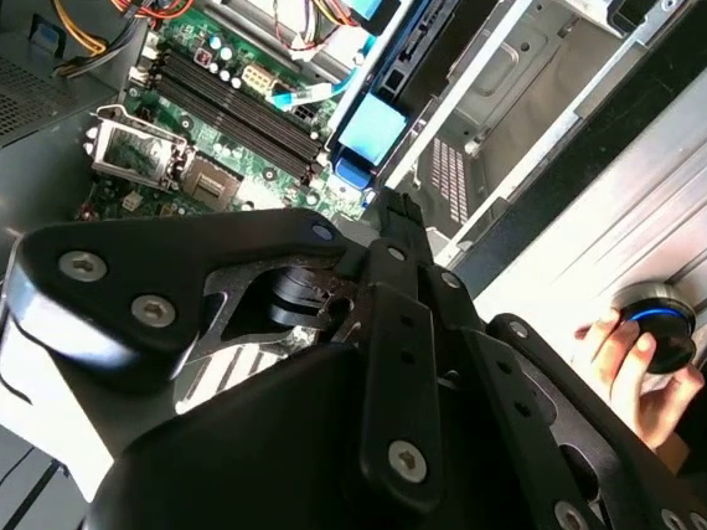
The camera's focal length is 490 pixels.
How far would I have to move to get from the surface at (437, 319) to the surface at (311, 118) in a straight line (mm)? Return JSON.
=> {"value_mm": 274}
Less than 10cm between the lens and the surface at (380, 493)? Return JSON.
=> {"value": true}
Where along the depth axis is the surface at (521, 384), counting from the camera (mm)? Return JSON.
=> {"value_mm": 93}
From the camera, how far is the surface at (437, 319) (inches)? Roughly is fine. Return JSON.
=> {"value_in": 5}
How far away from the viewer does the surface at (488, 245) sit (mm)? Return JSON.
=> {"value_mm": 224}
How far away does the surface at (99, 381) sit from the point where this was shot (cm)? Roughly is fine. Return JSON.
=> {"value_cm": 7}
